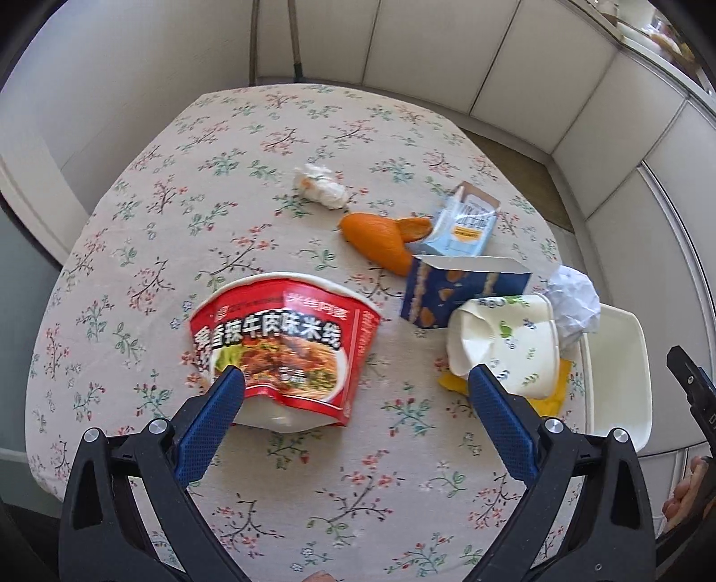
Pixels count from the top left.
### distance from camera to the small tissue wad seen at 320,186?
Roughly 24.0 cm.

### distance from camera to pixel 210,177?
Roughly 25.7 cm.

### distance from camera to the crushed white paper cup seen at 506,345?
Roughly 18.1 cm.

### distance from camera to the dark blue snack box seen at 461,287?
Roughly 18.9 cm.

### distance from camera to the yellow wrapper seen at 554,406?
Roughly 19.0 cm.

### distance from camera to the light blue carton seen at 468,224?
Roughly 24.7 cm.

